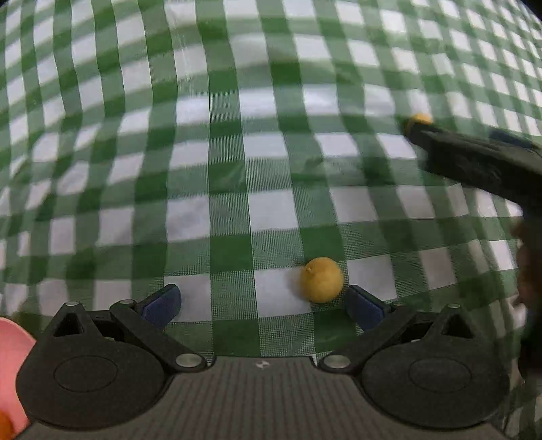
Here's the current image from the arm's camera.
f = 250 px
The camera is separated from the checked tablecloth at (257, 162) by 19.1 cm.
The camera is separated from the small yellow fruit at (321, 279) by 13.6 cm.
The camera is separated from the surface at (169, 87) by 21.3 cm.
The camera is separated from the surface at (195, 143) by 20.0 cm.
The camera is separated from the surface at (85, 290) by 14.9 cm.
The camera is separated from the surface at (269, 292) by 15.1 cm.
